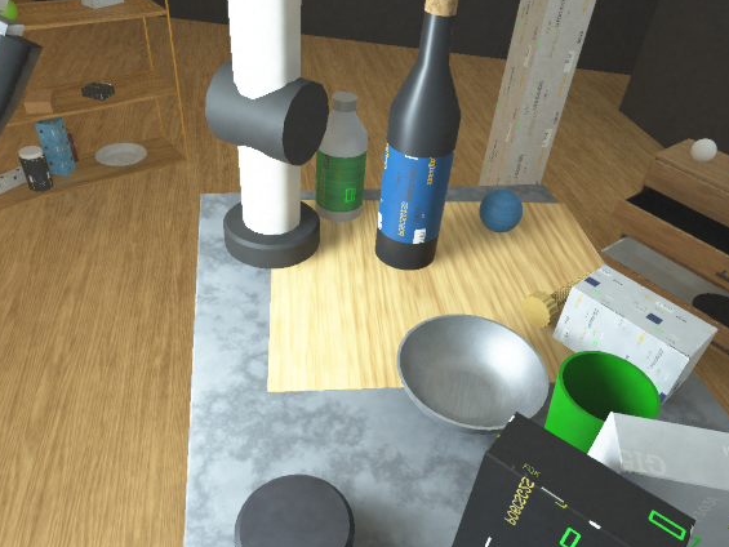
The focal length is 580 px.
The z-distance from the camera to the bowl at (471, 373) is 57.5 centimetres.
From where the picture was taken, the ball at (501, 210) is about 74.2 centimetres away.
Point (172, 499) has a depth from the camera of 128.1 centimetres.
